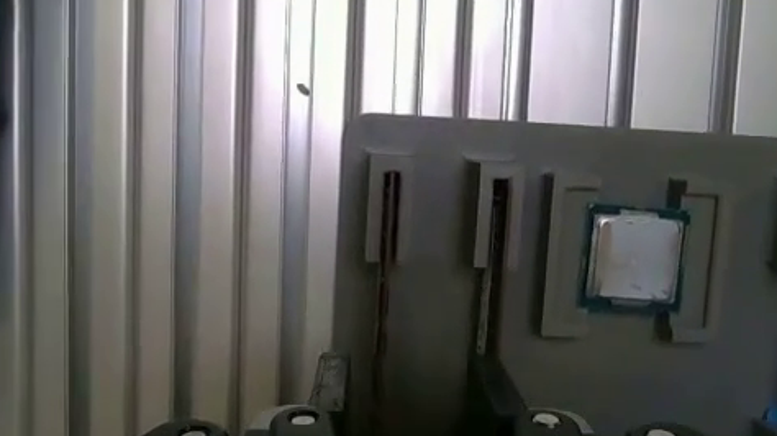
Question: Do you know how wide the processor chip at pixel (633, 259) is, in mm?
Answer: 34 mm

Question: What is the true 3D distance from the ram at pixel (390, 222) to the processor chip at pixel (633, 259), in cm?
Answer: 9 cm

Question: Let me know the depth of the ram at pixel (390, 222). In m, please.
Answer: 0.22 m

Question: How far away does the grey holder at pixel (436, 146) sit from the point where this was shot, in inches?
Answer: 9 in

